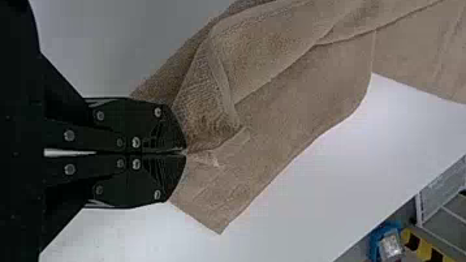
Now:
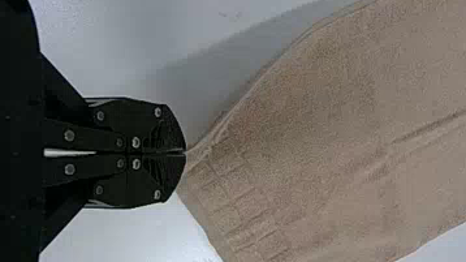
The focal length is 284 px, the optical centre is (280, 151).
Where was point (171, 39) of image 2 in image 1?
out of view
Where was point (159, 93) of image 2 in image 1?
out of view
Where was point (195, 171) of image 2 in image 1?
hidden
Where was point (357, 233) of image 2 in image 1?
[242, 181]
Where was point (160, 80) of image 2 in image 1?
out of view
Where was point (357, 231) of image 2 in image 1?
[241, 178]
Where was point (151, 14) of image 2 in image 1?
out of view
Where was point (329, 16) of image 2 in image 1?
out of view
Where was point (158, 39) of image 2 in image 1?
out of view
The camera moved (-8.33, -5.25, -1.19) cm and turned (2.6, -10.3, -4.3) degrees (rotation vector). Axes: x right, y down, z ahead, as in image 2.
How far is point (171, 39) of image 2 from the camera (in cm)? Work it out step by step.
Match in image 1: out of view, so can't triangulate
Depth ≈ 21.7 cm
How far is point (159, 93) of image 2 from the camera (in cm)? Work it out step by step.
Match in image 1: out of view, so can't triangulate
Depth ≈ 22.8 cm
